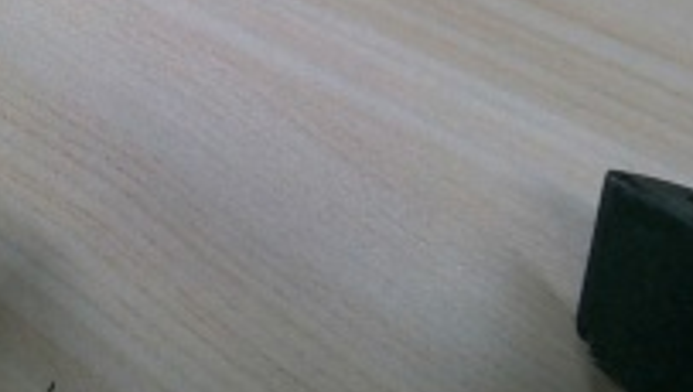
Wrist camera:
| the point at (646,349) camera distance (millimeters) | 87 |
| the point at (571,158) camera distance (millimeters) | 122 |
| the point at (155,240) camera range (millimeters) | 103 |
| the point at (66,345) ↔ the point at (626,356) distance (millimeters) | 67 |
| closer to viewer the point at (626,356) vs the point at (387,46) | point at (626,356) |
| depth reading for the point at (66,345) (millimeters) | 95 |
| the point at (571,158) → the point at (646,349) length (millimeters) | 42 |
